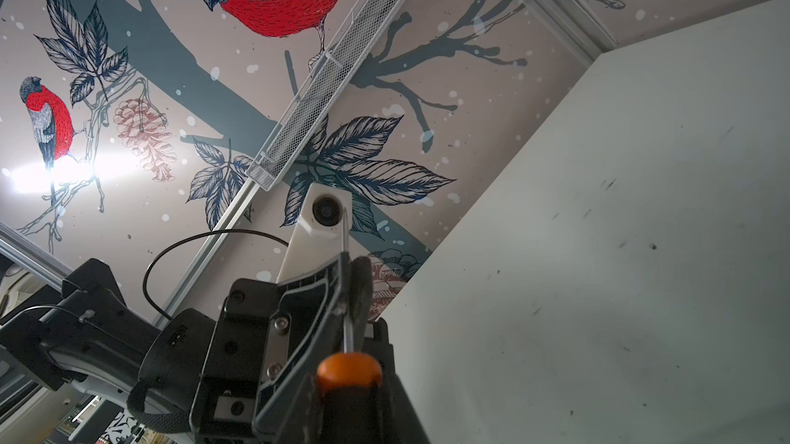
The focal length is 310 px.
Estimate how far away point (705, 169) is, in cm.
25.6
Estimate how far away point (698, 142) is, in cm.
27.6
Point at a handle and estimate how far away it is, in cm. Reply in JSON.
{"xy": [349, 372], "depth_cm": 8.4}
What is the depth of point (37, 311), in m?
0.264
